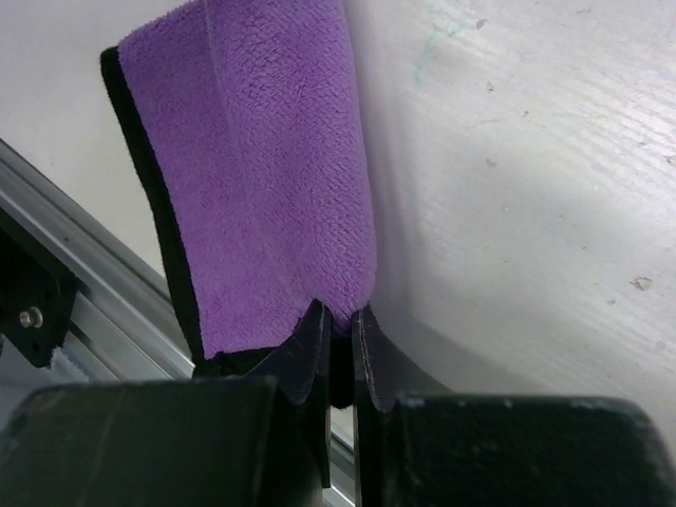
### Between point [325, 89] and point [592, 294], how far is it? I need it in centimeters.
10.6

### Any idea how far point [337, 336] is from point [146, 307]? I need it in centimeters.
14.1

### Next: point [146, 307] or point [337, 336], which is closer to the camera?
point [337, 336]

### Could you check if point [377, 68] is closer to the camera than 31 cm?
Yes

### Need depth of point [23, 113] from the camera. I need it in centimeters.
24.4

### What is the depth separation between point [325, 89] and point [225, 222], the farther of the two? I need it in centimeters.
2.8

